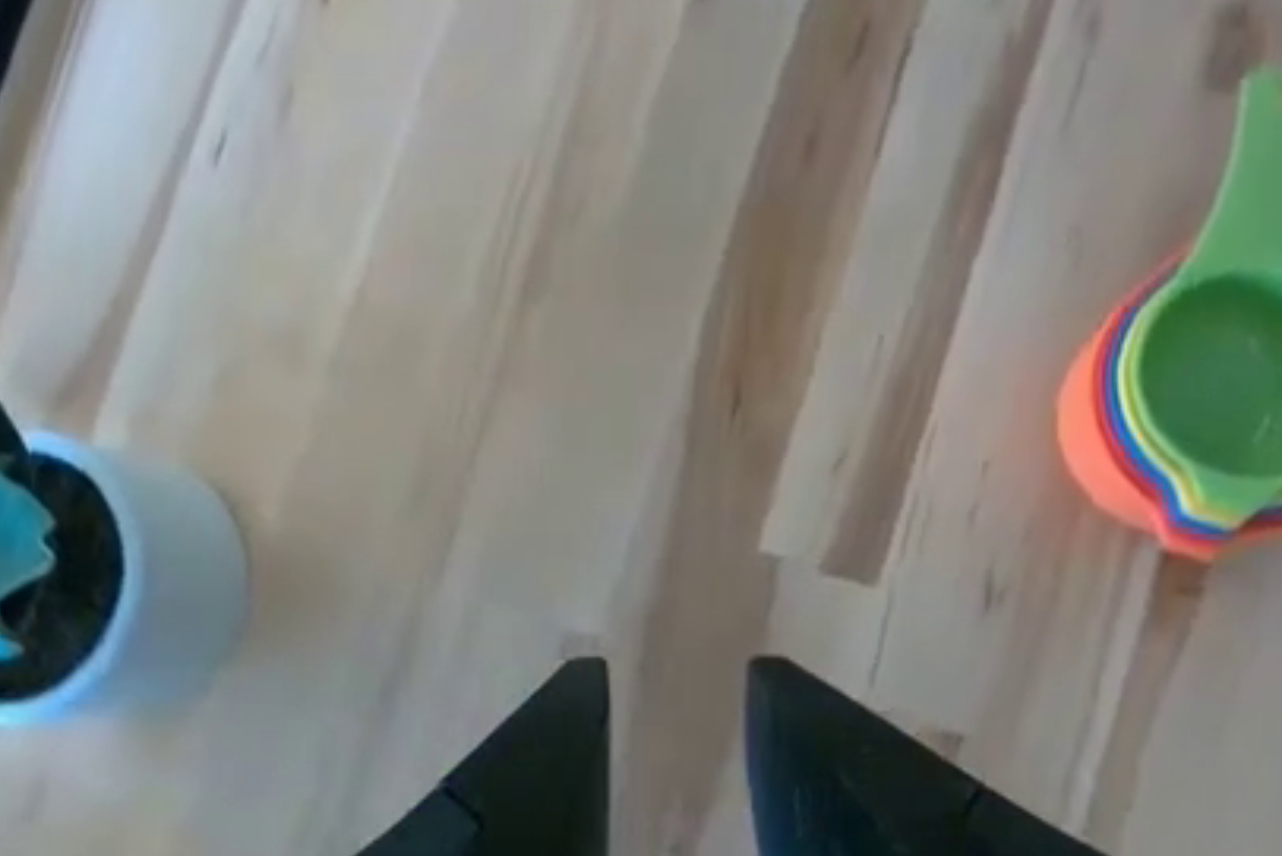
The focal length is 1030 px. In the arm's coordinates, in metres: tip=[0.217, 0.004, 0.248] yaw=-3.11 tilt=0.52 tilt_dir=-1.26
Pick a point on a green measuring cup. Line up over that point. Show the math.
Green measuring cup: at (1264, 393)
Where the gripper would land: (737, 690)
Offset right in the image ~ 0.160 m
Offset up in the image ~ 0.088 m
Image right, in the arm's axes = (cos(yaw), sin(yaw)) = (cos(-3.11), sin(-3.11)) = (-1.000, -0.032)
Image up, in the arm's axes = (-sin(yaw), cos(yaw)) = (0.032, -1.000)
Move = offset right * image right + offset up * image up = 0.160 * (-1.000, -0.032) + 0.088 * (0.032, -1.000) = (-0.157, -0.093) m
New position = tip + move = (0.217, 0.004) + (-0.157, -0.093) = (0.060, -0.089) m
Length of the move = sqrt((-0.157)**2 + (-0.093)**2) = 0.182 m
Lined up before the move (within 0.02 m)? 0.182 >= 0.02, so no
